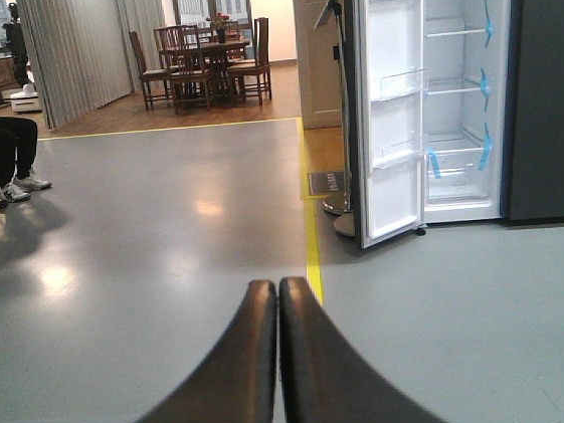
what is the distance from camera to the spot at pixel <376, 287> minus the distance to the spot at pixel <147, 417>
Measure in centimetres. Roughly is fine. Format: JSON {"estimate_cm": 182}
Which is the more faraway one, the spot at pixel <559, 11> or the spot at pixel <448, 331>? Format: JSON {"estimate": "spot at pixel <559, 11>"}
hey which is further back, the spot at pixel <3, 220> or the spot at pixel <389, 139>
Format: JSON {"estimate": "spot at pixel <3, 220>"}
